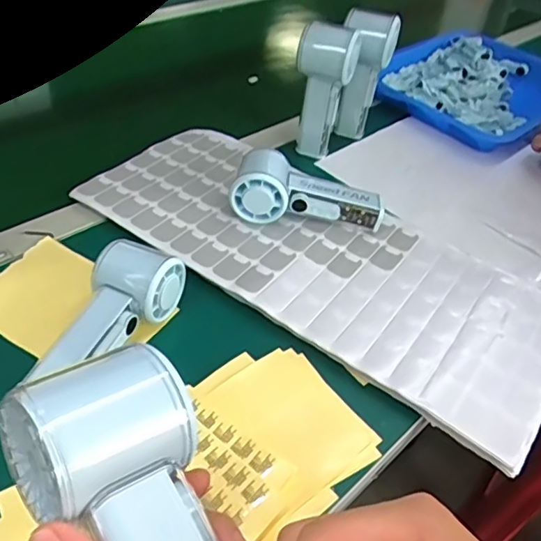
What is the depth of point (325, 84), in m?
0.606
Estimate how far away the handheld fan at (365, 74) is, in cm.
67.4
